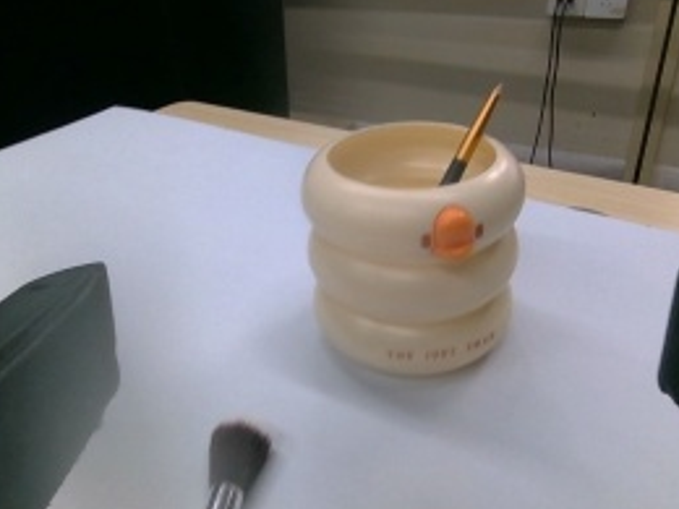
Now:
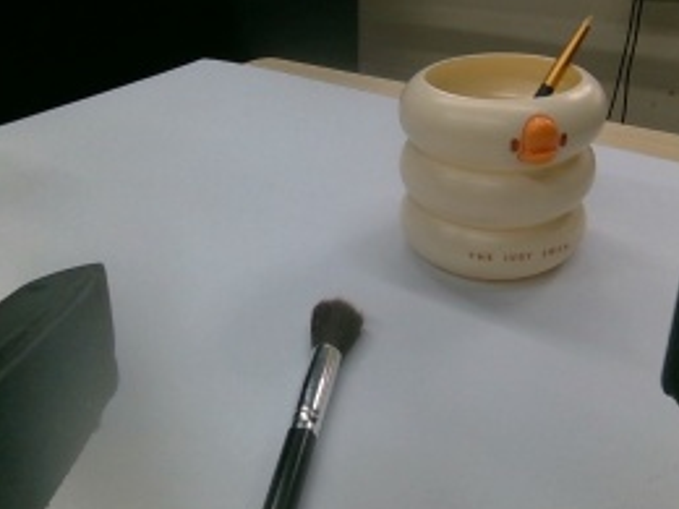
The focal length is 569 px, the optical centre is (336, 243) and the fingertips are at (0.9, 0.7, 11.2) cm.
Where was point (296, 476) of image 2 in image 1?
out of view
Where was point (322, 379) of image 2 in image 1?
out of view
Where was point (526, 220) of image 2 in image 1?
[446, 313]
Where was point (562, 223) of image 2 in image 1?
[486, 311]
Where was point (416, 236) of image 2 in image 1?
[331, 329]
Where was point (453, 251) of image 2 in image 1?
[370, 349]
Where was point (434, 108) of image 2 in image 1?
[340, 196]
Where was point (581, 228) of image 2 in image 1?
[507, 310]
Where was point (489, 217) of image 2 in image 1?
[407, 313]
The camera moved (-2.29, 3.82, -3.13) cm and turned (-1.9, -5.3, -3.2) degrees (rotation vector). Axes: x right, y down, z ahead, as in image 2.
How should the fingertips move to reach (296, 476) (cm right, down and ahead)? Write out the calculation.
In image 1: out of view, so can't triangulate
Depth ≈ 20.9 cm
Right of the camera = (x - centre x) · depth / focal length = (296 - 336) · 20.9 / 569 = -1.5 cm
Down from the camera = (y - centre y) · depth / focal length = (476 - 243) · 20.9 / 569 = 8.6 cm
From the fingertips = (right, down, depth) - fingertips = (-1.5, 8.6, 20.9) - (0.9, 0.7, 11.2) = (-2.4, 7.9, 9.7) cm
Between the fingers? no
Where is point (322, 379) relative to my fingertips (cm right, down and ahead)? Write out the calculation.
In image 1: out of view, so can't triangulate
Depth ≈ 24.5 cm
Right of the camera = (x - centre x) · depth / focal length = (322 - 336) · 24.5 / 569 = -0.6 cm
Down from the camera = (y - centre y) · depth / focal length = (379 - 243) · 24.5 / 569 = 5.9 cm
From the fingertips = (right, down, depth) - fingertips = (-0.6, 5.9, 24.5) - (0.9, 0.7, 11.2) = (-1.5, 5.2, 13.3) cm
Between the fingers? no
